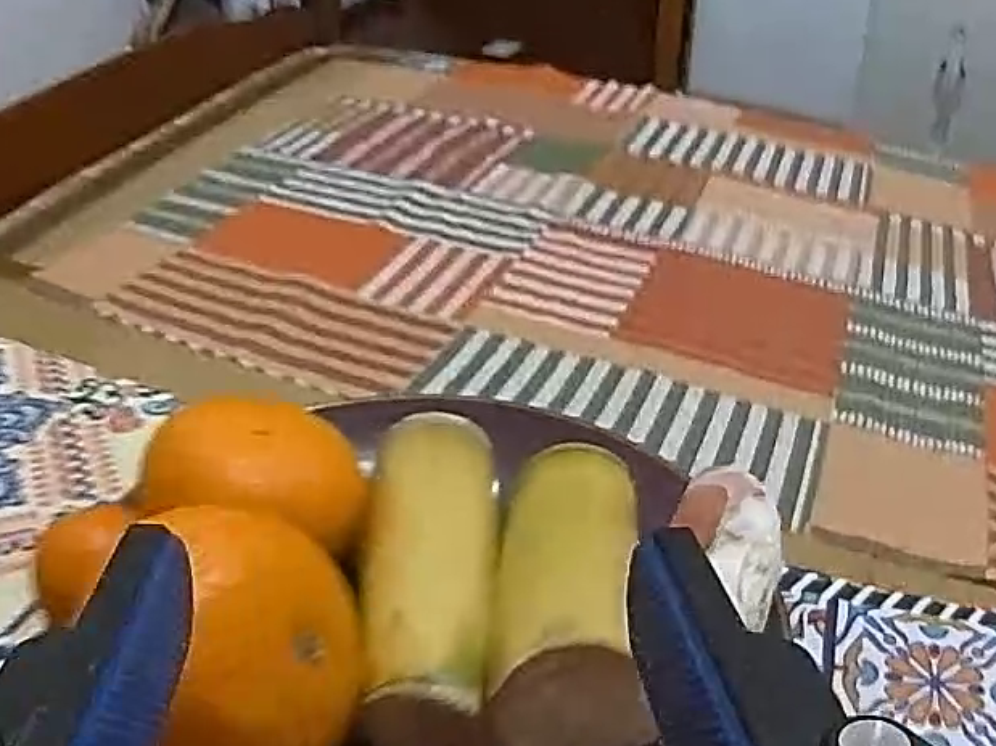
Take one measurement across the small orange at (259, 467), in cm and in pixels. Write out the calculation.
Real size ≈ 6.0 cm
Opposite edges: (149, 442), (367, 493)
Apparent size = sqrt((367 - 149)^2 + (493 - 442)^2) = 224 px
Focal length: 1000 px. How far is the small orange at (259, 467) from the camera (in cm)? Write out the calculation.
Distance from the camera = focal length * real size / apparent size = 1000 * 6.0 / 224 = 26.8 cm
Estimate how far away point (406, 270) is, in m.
0.858
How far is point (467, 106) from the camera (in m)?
1.229
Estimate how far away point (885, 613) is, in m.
0.275
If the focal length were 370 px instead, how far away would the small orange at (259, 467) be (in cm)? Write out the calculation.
Distance from the camera = focal length * real size / apparent size = 370 * 6.0 / 224 = 9.9 cm
